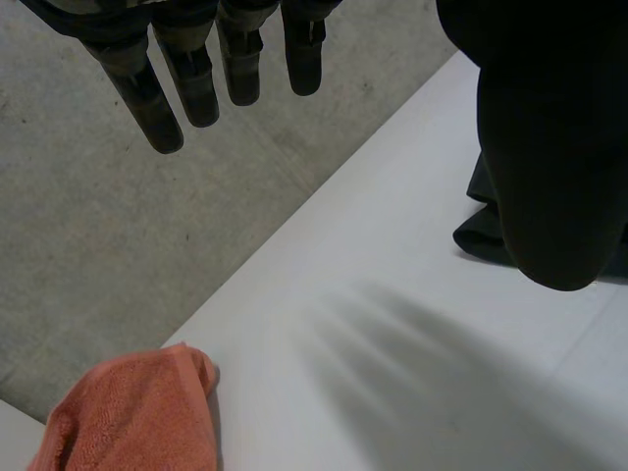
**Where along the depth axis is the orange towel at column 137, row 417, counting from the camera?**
Roughly 304 mm.

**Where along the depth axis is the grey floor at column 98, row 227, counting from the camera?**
Roughly 591 mm.

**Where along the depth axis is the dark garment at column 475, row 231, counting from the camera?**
Roughly 282 mm.

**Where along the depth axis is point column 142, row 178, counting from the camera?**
Roughly 603 mm.

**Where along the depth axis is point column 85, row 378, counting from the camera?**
Roughly 309 mm.

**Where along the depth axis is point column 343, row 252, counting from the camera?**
Roughly 427 mm.

